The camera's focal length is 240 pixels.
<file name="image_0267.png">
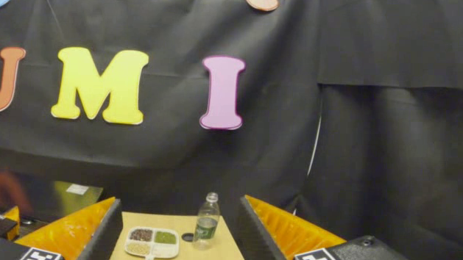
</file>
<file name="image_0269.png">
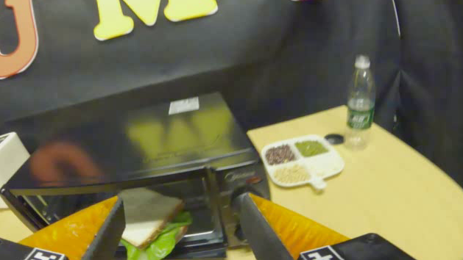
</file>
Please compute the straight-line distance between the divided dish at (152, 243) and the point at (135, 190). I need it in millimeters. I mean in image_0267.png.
About 273 mm.

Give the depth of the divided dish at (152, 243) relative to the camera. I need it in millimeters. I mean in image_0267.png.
About 570 mm.

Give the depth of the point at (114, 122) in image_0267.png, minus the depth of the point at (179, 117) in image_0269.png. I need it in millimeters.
368 mm.

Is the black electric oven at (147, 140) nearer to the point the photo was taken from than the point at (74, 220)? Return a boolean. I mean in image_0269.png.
False

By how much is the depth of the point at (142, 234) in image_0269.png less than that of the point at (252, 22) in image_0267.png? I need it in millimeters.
550 mm.

